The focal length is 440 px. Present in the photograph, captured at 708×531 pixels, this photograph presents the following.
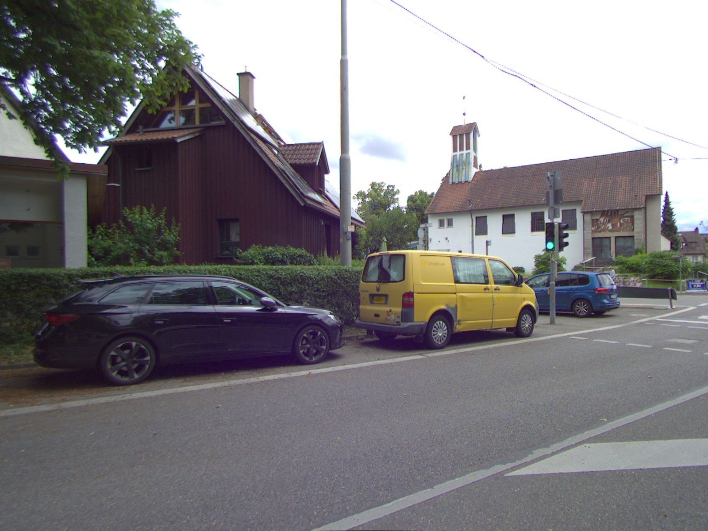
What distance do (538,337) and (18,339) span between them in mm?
10014

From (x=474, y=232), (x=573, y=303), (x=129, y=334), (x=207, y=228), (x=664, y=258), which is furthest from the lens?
(x=474, y=232)

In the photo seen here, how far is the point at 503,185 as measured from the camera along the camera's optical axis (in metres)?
52.3

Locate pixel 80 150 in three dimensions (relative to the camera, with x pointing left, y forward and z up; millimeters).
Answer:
(5352, 8805, 2166)

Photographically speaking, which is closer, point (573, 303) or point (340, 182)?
point (340, 182)

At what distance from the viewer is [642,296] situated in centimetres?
2159

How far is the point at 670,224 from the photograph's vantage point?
7697 cm

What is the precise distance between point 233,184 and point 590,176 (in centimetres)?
4367

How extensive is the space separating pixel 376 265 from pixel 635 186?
43726 millimetres

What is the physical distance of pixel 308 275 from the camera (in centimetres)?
1017

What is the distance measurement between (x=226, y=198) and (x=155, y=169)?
99.1 inches

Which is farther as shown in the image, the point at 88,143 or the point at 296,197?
the point at 296,197

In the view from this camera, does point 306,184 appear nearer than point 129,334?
No

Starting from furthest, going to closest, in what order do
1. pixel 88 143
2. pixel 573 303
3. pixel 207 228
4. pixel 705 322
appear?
pixel 207 228, pixel 573 303, pixel 705 322, pixel 88 143

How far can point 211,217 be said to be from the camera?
16560 mm

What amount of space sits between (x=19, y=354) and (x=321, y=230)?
12635 millimetres

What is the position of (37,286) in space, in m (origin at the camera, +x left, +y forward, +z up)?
(5.43, 7.72, -0.35)

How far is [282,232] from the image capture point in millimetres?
15860

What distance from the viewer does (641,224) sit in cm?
4254

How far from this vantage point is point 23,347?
744 cm

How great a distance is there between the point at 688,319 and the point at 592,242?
3434 centimetres

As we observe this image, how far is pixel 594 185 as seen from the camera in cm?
4556

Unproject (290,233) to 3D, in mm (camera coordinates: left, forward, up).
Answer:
(2282, 15826, 1103)
